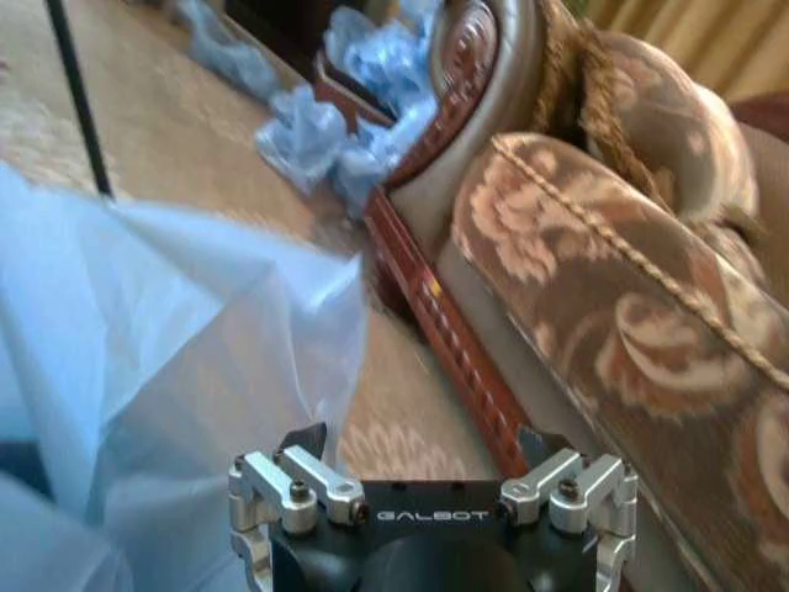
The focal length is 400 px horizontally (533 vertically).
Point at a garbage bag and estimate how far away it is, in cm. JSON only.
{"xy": [217, 49], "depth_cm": 127.2}
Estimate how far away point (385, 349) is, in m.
0.89
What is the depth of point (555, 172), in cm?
61.1
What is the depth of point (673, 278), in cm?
48.4
